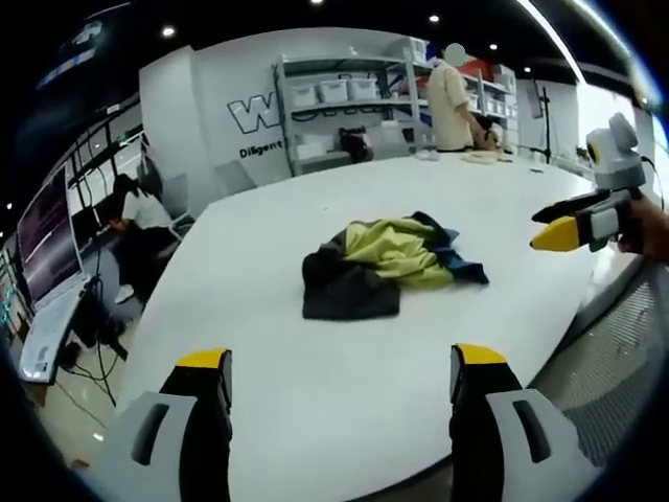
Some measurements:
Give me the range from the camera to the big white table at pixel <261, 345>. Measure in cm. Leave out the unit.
24.9
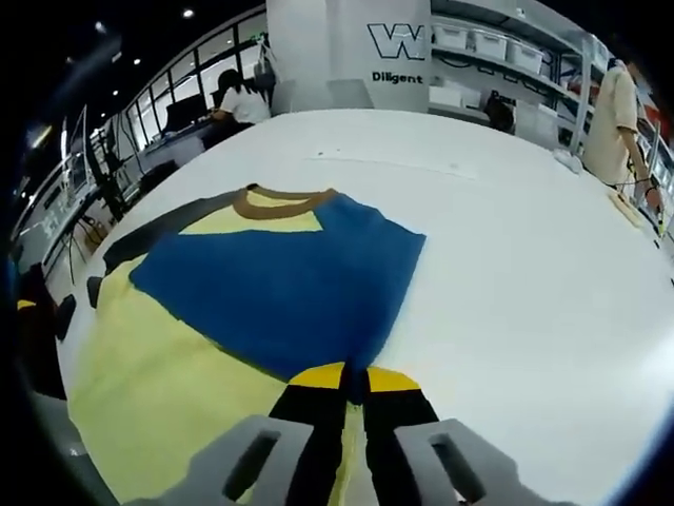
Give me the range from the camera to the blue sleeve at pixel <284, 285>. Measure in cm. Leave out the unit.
15.6
